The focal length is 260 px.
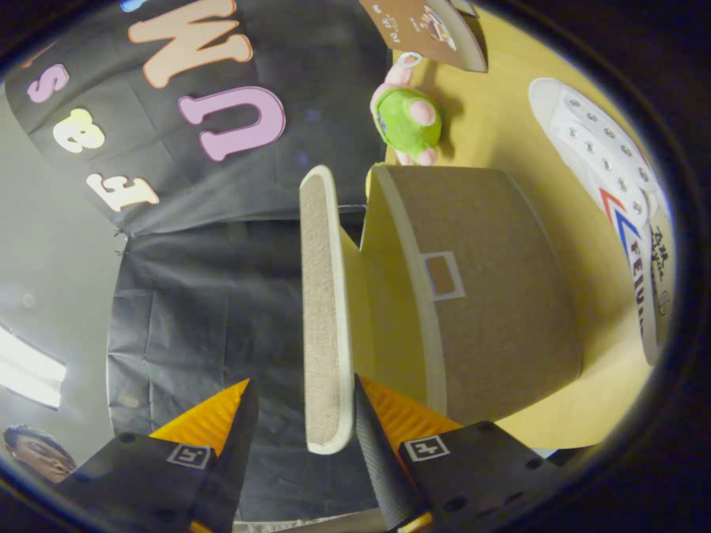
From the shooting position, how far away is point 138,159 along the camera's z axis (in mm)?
616

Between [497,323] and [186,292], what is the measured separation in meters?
1.01

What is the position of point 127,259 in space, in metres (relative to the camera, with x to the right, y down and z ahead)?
(-1.093, -0.058, 0.906)

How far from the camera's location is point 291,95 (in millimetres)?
574

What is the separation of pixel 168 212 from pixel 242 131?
56.6 cm

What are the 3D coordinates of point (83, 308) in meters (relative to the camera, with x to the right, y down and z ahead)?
(-1.239, 0.206, 0.682)

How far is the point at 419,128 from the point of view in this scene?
1.073 ft

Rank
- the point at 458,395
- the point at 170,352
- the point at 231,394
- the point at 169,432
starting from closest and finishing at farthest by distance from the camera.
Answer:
the point at 169,432
the point at 231,394
the point at 458,395
the point at 170,352

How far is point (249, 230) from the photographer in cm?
96.4

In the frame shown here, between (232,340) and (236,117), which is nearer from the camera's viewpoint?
(236,117)

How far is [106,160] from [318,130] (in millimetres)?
824

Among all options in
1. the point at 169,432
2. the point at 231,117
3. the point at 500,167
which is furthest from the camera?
the point at 231,117

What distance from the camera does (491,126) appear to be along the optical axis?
25.0 cm

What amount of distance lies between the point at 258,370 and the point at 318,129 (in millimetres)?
903

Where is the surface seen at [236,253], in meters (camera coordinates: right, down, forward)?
(-0.450, -0.062, 0.918)

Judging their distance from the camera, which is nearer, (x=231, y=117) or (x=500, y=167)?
(x=500, y=167)

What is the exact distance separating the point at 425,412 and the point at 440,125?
42.0 cm

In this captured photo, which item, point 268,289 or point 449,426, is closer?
point 449,426

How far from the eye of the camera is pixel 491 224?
0.695ft

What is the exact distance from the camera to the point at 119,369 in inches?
26.20

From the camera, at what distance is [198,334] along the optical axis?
769mm

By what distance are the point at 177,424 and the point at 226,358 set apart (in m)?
0.81

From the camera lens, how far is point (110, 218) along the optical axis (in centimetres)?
82.9
